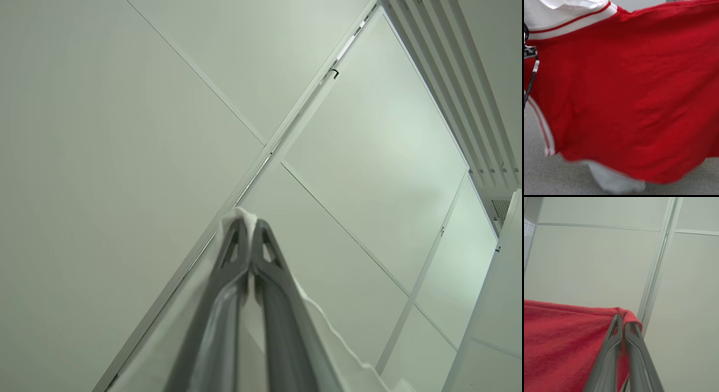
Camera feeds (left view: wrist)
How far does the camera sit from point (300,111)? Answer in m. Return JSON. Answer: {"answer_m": 0.907}
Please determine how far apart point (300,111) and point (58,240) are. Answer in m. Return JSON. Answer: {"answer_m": 0.771}
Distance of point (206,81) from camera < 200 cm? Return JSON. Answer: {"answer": true}
